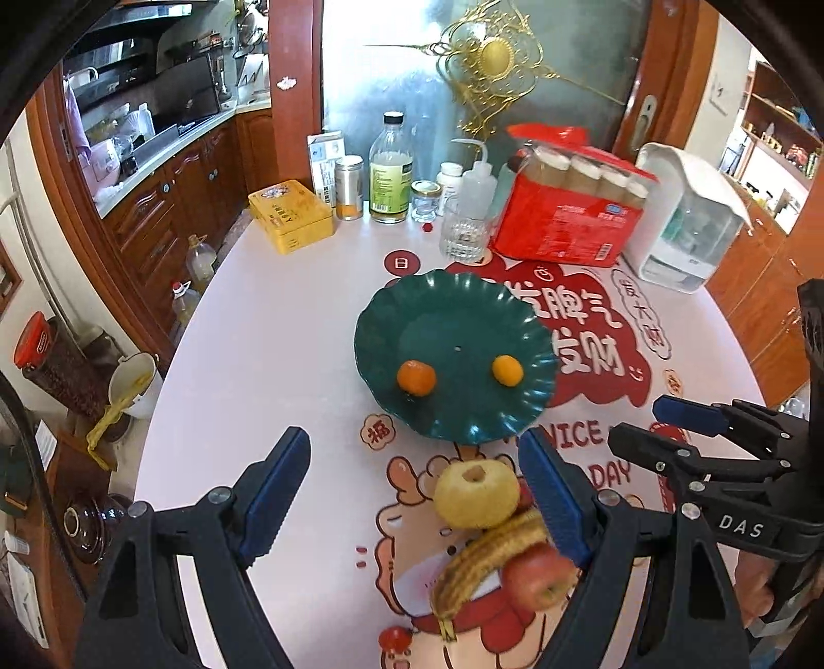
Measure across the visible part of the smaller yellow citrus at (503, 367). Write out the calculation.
Actual size ≈ 3.9 cm
Endpoints: (495, 358), (519, 383)
Size in the image = √((519 − 495)² + (383 − 358)²) = 35 px
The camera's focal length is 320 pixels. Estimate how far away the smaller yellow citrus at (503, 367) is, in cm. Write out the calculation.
Depth = focal length × actual size ÷ size in the image = 320 × 3.9 ÷ 35 = 35.7 cm
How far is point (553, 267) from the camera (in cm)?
51.4
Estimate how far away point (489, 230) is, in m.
0.459
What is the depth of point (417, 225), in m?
0.545
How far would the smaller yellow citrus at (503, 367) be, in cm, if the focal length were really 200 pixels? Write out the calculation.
Depth = focal length × actual size ÷ size in the image = 200 × 3.9 ÷ 35 = 22.3 cm
